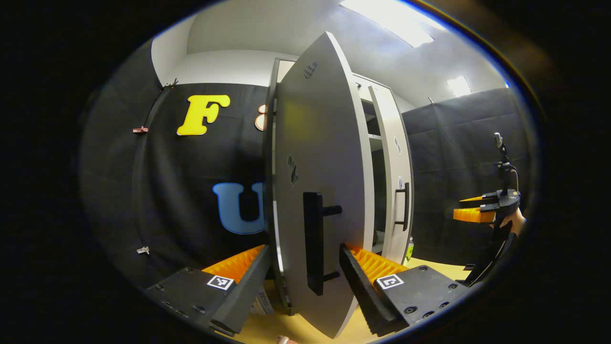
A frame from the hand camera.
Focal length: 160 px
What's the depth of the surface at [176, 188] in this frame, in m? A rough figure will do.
0.53 metres
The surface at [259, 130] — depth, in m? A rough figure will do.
0.78 metres
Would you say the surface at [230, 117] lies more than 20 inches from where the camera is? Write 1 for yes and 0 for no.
1
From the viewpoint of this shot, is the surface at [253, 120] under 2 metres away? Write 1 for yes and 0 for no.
1
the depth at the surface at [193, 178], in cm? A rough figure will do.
58 centimetres
